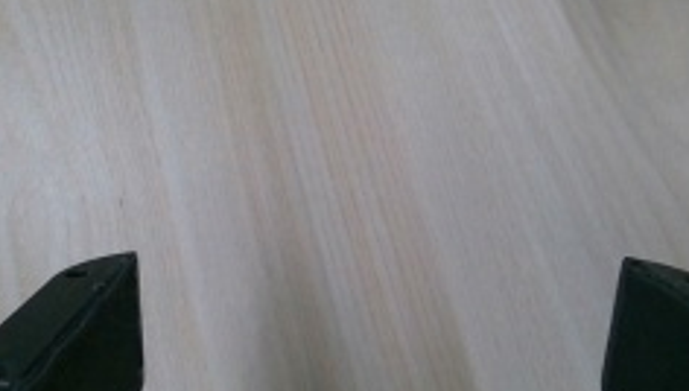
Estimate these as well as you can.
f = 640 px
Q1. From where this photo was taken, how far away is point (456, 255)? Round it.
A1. Its depth is about 6 in.

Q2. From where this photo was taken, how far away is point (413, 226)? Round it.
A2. Its depth is about 6 in.

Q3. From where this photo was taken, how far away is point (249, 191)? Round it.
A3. Its depth is about 6 in.

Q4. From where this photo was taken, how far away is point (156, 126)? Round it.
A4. Its depth is about 6 in.

